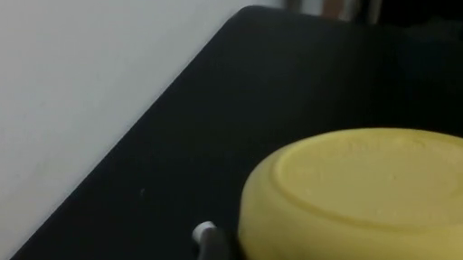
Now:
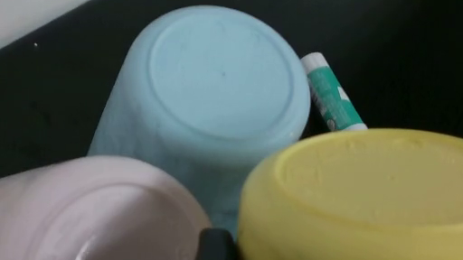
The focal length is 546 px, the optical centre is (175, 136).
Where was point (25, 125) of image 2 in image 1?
out of view
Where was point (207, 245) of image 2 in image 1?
on the gripper
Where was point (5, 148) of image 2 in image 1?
out of view
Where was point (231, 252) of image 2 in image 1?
on the gripper
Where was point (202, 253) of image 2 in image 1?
on the gripper
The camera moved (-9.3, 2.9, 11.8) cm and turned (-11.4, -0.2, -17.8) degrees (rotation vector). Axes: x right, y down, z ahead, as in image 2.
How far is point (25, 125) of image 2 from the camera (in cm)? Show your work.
In image 1: out of view, so can't triangulate
Depth by eye ≈ 32.2 cm
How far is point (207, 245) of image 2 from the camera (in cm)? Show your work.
In image 1: it moves with the camera, so can't triangulate
Depth by eye ≈ 10.4 cm
